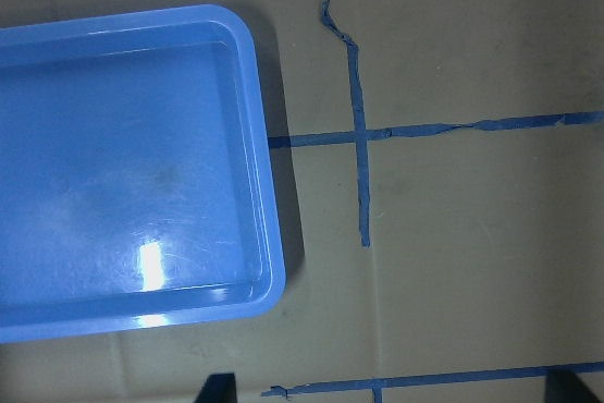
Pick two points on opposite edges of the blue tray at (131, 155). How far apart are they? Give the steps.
Actual span: about 26.6 cm
Edges: (111, 15), (145, 327)
Span in the image = sqrt((145 - 111)^2 + (327 - 15)^2) = 314 px
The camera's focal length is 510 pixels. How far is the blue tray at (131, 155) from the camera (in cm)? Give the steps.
Distance = focal length * actual span / span in the image = 510 * 26.6 / 314 = 43.2 cm
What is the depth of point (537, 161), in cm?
45.7
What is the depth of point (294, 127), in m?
0.451
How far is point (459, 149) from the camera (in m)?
0.455
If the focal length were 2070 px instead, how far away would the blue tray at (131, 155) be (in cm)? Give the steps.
Distance = focal length * actual span / span in the image = 2070 * 26.6 / 314 = 175.4 cm
